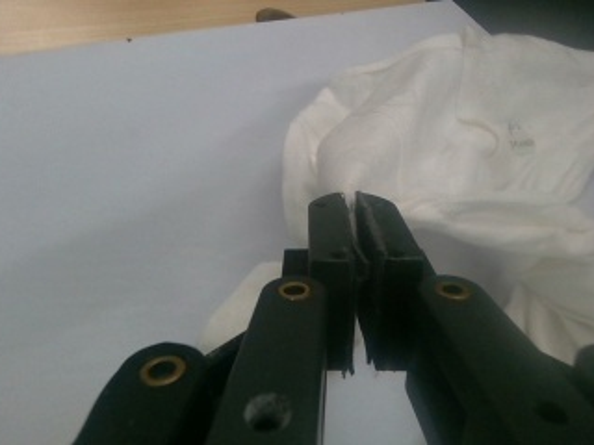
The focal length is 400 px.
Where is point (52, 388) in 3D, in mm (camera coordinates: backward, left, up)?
(-144, 87, -59)

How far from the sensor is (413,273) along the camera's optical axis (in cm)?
7.9

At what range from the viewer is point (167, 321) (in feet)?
0.557

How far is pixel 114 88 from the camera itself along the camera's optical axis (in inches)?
8.92

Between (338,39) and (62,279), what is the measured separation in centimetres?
27.7

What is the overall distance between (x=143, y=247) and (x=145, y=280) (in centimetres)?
1.6

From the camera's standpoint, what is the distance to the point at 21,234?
169 millimetres

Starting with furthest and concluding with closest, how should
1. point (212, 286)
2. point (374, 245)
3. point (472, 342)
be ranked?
point (212, 286)
point (374, 245)
point (472, 342)

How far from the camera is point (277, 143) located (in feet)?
0.807

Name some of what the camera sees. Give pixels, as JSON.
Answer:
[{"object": "cloth", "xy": [470, 158]}]

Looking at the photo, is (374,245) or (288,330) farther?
(374,245)

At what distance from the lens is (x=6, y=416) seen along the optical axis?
13.6cm

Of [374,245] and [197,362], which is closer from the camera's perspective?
[197,362]

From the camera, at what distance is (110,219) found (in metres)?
0.185

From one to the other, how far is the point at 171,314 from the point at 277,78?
0.180 meters

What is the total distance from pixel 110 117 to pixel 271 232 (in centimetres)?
10.5

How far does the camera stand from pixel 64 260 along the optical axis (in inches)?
6.65

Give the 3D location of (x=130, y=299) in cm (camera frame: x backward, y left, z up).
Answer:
(-17.0, 6.9, -3.2)
